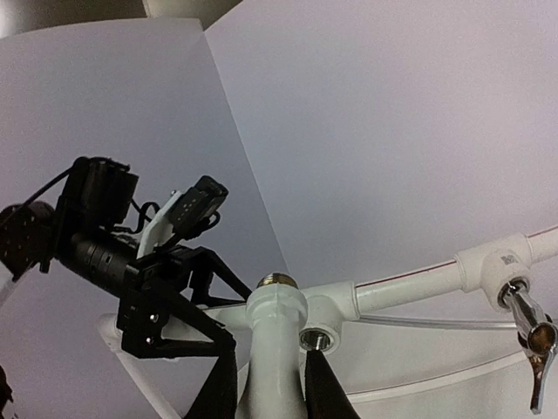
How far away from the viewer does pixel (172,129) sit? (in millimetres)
695mm.

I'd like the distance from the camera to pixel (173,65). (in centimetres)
70.2cm.

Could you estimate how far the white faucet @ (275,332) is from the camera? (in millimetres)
99mm.

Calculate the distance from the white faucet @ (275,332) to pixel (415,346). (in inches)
25.9in.

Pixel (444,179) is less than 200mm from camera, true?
No.

